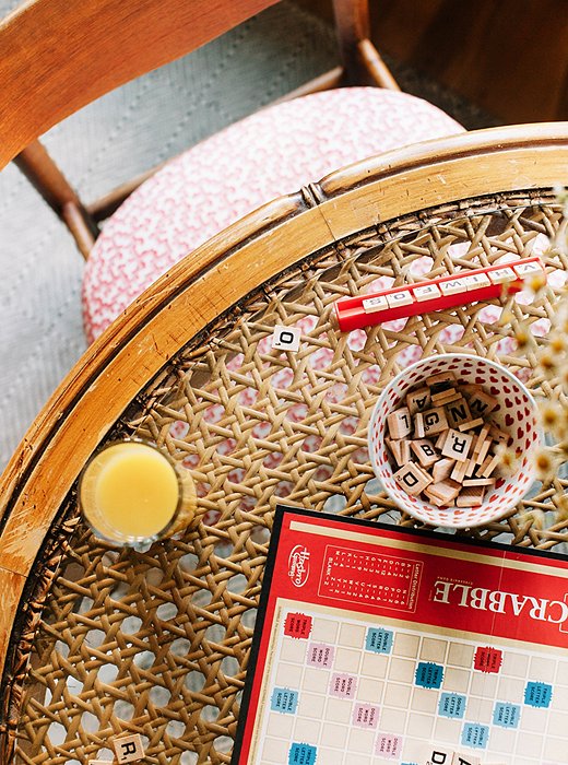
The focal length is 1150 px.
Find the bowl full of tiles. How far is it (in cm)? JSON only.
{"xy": [456, 440], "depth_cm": 78.9}
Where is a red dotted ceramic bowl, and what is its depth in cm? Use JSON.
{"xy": [504, 416], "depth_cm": 79.1}
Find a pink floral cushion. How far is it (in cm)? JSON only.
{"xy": [244, 183], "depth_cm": 101.9}
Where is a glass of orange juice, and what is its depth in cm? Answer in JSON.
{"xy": [135, 494], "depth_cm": 83.5}
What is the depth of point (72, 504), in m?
0.843
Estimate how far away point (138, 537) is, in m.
0.813
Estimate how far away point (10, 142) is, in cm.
90.0
